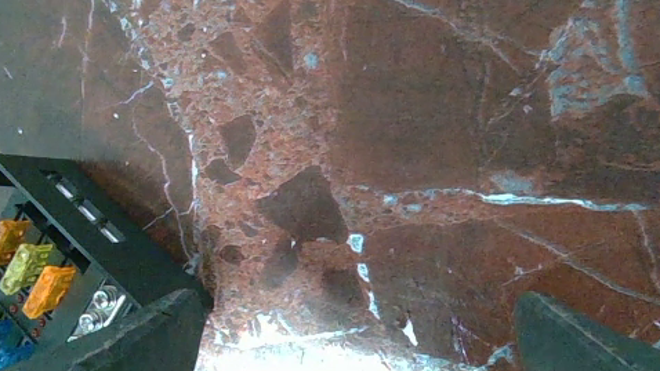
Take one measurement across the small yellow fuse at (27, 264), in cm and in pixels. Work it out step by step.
Actual size ~ 1.9 cm
Endpoints: (10, 294), (38, 245)
Apparent size = sqrt((38 - 10)**2 + (294 - 245)**2) = 56 px
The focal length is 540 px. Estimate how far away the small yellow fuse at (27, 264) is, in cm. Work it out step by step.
Depth = focal length * actual size / apparent size = 540 * 1.9 / 56 = 18.3 cm
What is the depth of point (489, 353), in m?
0.157
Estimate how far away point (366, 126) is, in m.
0.164
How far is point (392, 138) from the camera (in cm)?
16.1
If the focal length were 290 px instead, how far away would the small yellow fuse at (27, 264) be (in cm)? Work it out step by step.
Depth = focal length * actual size / apparent size = 290 * 1.9 / 56 = 9.8 cm
